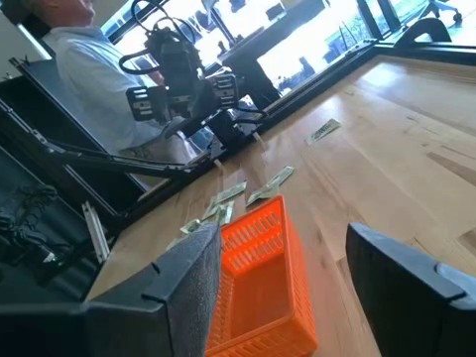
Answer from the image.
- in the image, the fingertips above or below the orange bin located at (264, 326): above
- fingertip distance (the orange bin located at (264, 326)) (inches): 5.1
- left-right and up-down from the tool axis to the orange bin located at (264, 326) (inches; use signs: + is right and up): [-0.2, -4.3]
